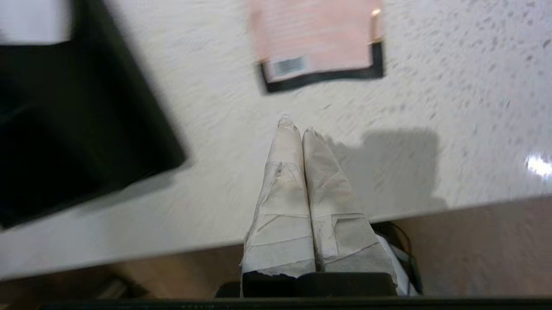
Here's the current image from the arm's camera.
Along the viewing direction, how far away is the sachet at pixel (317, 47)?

The depth is 6.9 in.

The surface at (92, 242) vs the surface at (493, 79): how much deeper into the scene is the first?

by 7.1 in

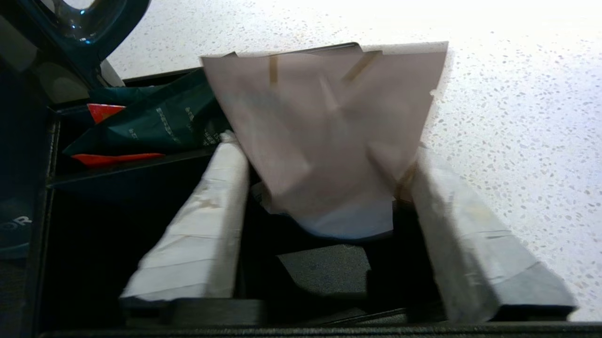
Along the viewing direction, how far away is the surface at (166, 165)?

The depth is 5.2 in.

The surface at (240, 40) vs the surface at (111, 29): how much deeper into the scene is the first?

by 5.6 in

